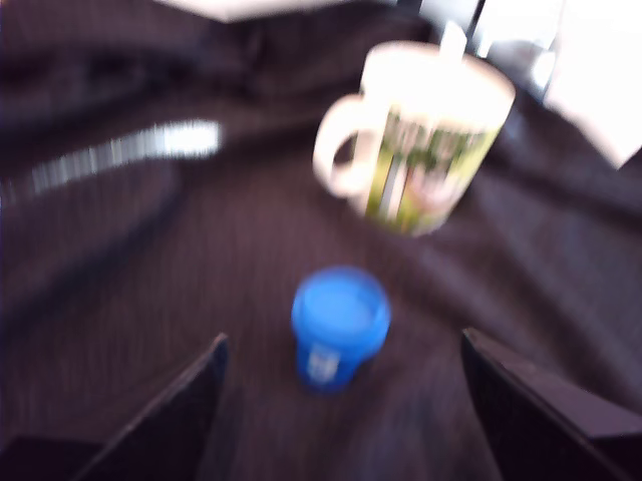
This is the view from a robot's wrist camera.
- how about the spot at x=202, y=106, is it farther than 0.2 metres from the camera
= Yes
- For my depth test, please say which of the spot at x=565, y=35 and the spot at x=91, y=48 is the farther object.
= spot at x=565, y=35
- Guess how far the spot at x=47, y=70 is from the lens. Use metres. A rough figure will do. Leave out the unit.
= 0.29
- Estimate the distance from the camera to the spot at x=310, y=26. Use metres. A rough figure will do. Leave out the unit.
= 0.37
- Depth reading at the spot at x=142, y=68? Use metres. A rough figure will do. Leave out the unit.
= 0.32
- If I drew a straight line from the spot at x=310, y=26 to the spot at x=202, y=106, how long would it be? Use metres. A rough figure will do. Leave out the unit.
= 0.12
